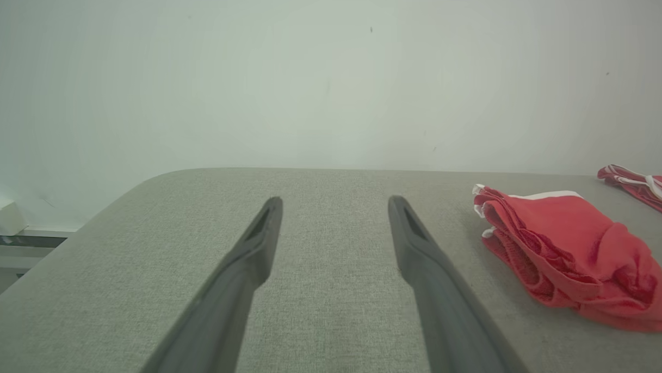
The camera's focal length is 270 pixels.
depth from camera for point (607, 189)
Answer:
Roughly 44.9 cm from the viewpoint.
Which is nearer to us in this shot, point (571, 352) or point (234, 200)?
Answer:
Point (571, 352) is closer to the camera.
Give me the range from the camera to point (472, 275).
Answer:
Point (472, 275) sits about 24.9 cm away.
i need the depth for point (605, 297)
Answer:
Maybe 19.0 cm.
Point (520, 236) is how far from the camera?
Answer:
Its depth is about 23.1 cm.
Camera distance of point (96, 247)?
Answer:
I'd estimate 29.2 cm.
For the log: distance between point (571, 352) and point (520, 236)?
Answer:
I get 9.6 cm.
